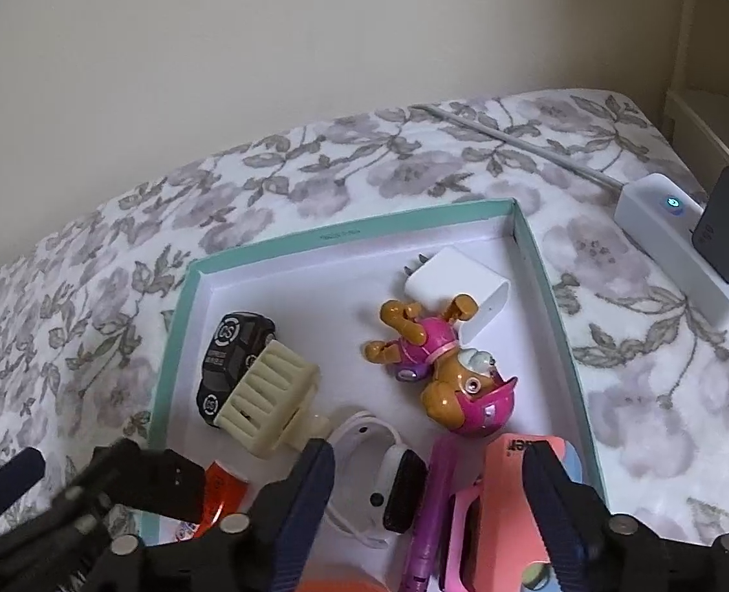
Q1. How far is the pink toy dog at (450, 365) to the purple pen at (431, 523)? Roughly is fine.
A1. Just about 7 cm.

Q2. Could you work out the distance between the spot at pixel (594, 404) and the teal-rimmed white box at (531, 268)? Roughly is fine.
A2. About 9 cm.

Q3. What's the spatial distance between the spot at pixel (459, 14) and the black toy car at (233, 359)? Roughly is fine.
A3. Around 39 cm.

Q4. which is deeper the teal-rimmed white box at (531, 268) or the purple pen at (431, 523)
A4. The teal-rimmed white box.

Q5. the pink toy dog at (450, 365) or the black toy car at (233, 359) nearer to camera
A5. Closer: the pink toy dog

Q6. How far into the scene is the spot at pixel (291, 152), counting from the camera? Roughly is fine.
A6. The depth is 39 cm.

